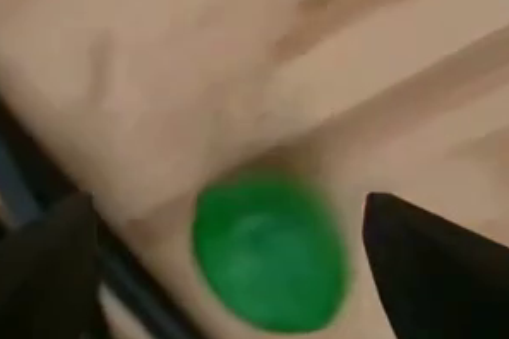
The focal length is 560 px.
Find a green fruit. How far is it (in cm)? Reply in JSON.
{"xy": [266, 237], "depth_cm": 23.6}
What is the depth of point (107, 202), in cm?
30.8
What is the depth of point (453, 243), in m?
0.079
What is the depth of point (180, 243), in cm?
31.6
